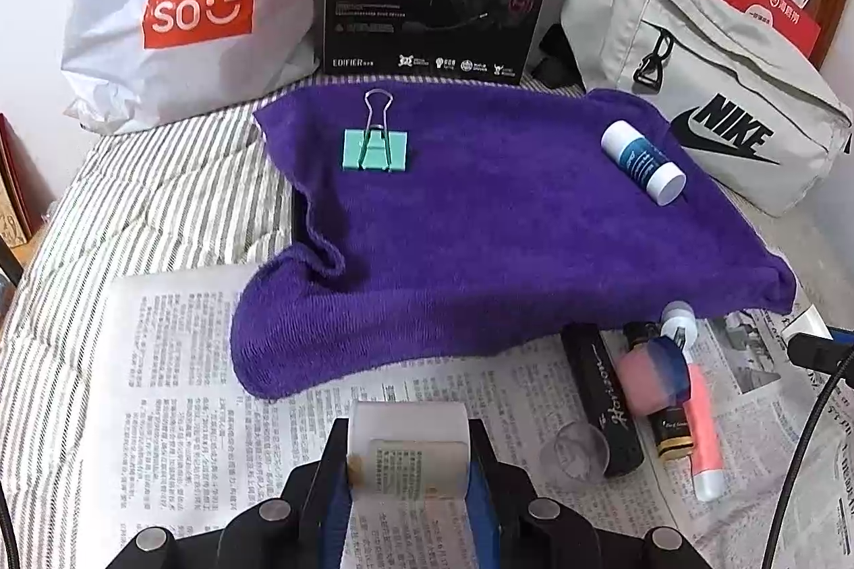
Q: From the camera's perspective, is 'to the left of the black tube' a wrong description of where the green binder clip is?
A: no
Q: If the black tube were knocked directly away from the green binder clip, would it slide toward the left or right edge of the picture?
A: right
